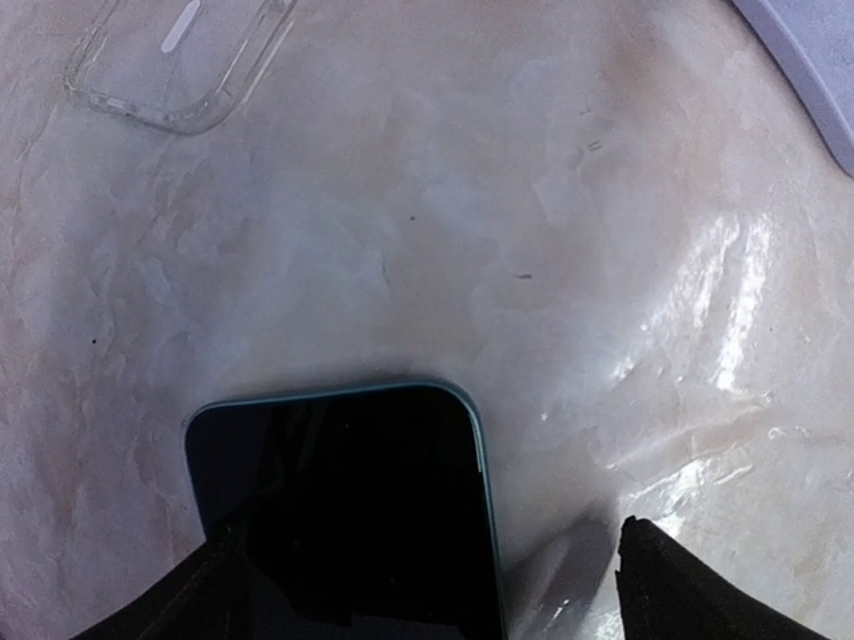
If I'm looking through this camera, how far away is the black phone @ 371,536?
Options: 8.7 inches | 5.8 inches | 2.6 inches | 3.9 inches

3.9 inches

left/right distance from the fingertips to the black phone @ 371,536

left 0.6 inches

